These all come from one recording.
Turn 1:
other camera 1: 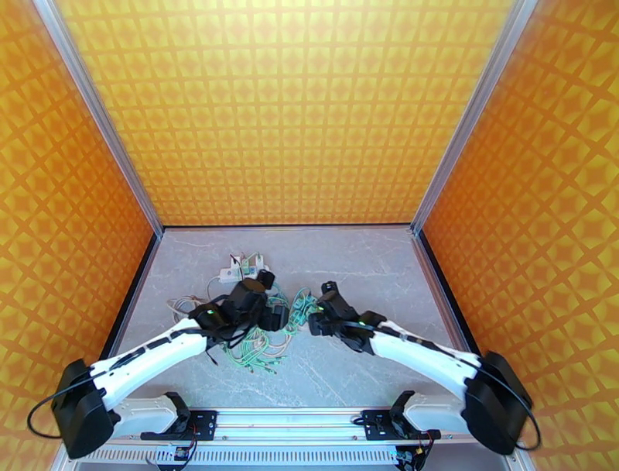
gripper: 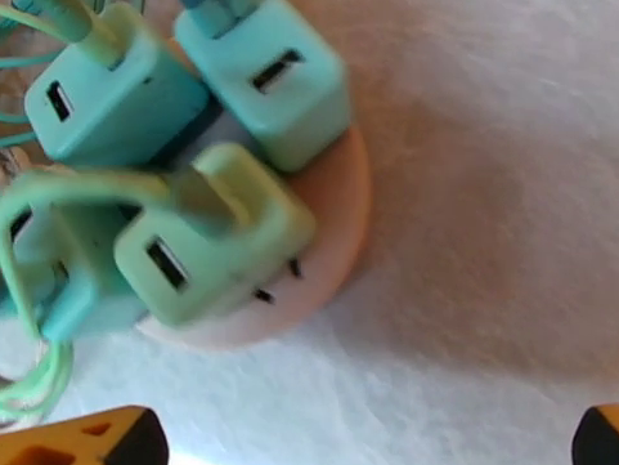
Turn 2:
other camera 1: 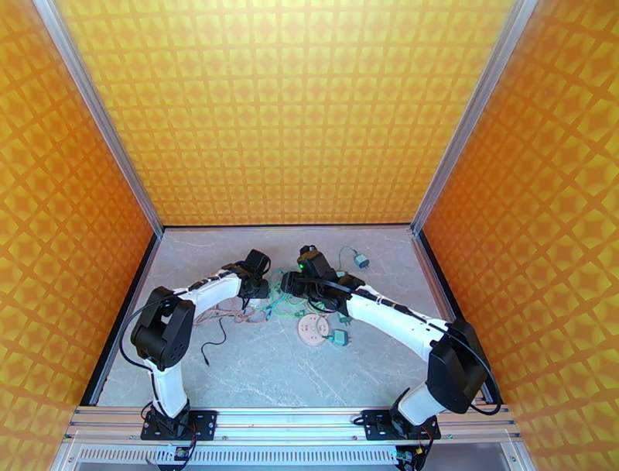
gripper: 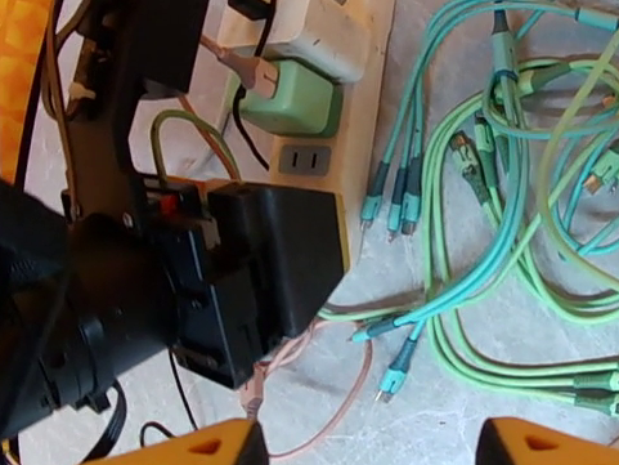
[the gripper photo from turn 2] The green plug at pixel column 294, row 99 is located 19.6 cm from the end effector's fingertips.
